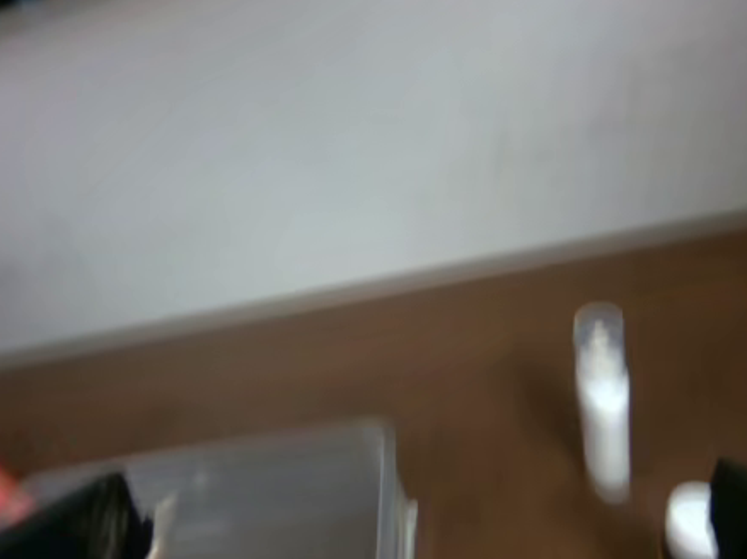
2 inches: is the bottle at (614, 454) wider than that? no
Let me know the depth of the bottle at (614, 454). 0.380 metres
